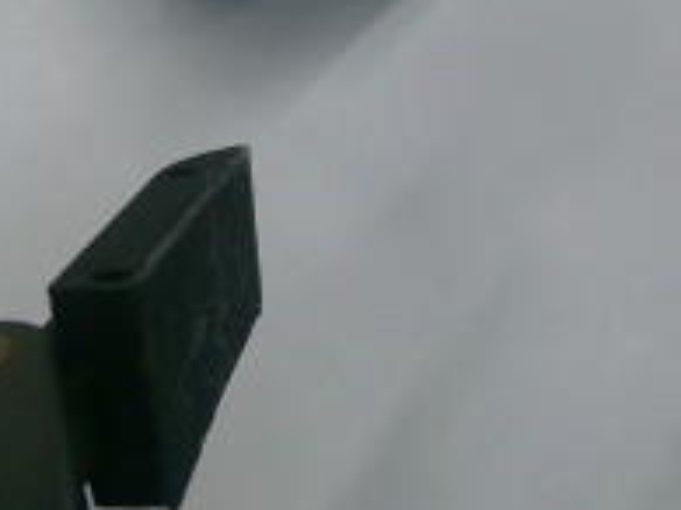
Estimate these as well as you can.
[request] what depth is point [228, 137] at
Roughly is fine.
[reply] 22 cm
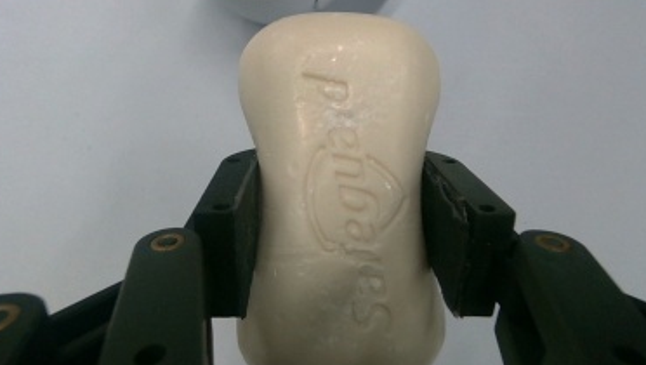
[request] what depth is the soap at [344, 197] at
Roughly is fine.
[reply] 9 cm
